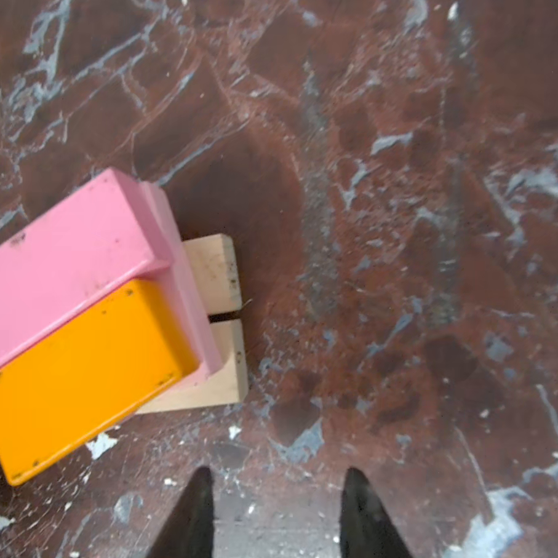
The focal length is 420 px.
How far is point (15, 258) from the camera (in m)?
0.12
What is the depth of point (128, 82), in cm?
16.8
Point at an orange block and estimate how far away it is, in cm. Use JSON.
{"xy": [117, 355], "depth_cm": 11.2}
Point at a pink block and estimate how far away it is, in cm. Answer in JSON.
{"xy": [97, 242], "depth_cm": 11.5}
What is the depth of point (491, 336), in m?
0.14
